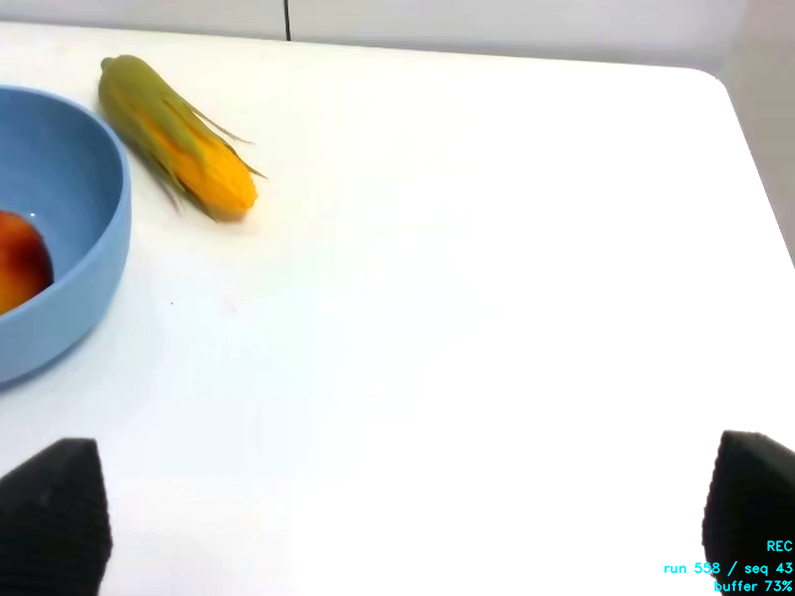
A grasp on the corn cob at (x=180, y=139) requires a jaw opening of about 55 mm.
